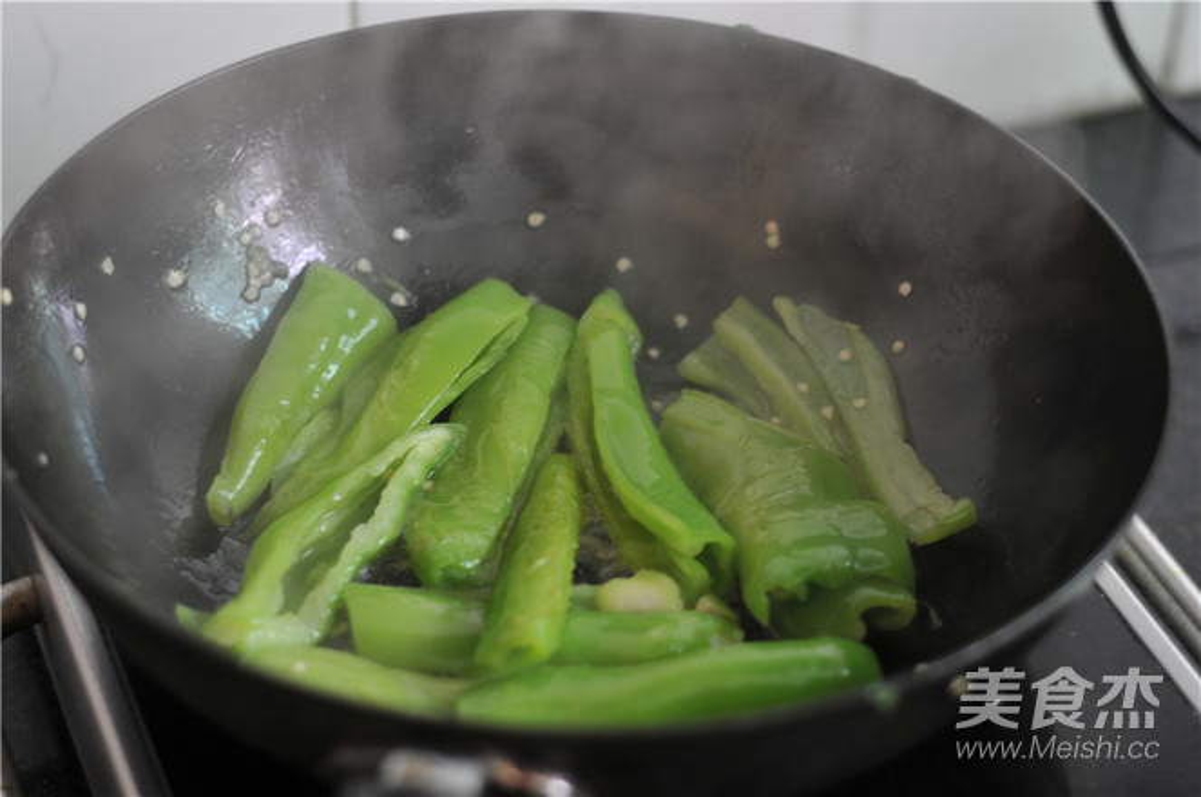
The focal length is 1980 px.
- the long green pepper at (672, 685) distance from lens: 20.1in
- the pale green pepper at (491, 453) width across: 1.2in
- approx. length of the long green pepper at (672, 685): 4.4in
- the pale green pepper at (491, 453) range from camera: 24.2in
